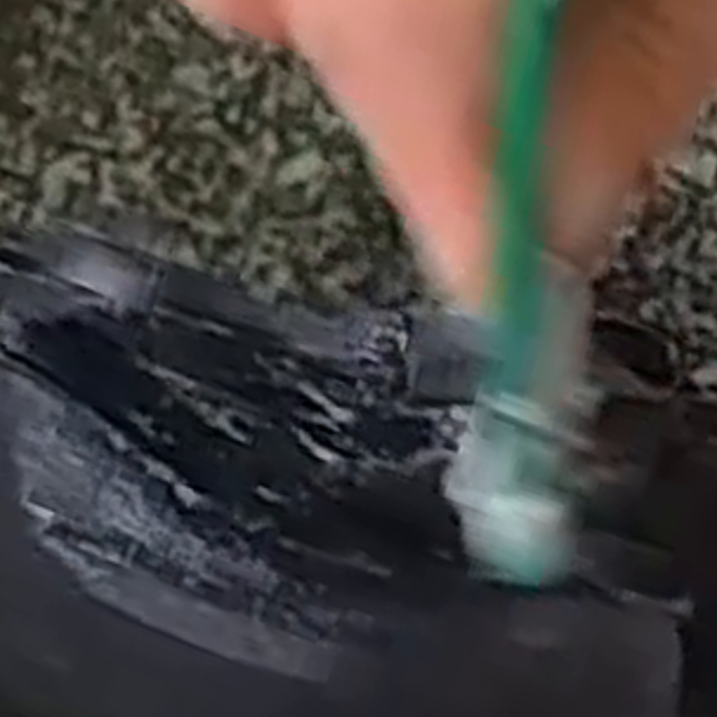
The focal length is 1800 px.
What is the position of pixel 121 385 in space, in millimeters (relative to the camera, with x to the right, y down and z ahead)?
(-37, 4, 284)

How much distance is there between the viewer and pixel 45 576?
0.939ft

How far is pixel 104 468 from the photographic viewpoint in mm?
282

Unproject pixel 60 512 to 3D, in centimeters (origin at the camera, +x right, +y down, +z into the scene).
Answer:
(-4.6, 2.4, 28.4)

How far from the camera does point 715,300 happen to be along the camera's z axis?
1.140ft

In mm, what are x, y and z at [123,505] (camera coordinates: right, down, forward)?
(-36, 23, 281)

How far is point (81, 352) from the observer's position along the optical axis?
28.6 centimetres

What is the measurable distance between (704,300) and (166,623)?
0.128m

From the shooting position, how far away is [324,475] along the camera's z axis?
276 mm

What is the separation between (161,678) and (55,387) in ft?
0.158

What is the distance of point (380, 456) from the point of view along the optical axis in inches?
10.82

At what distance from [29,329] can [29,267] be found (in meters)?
0.019

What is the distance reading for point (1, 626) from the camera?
0.293 meters

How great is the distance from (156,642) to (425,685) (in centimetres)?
4.3

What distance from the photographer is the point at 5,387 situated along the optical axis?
0.286m

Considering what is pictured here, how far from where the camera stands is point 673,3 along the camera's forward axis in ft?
0.667
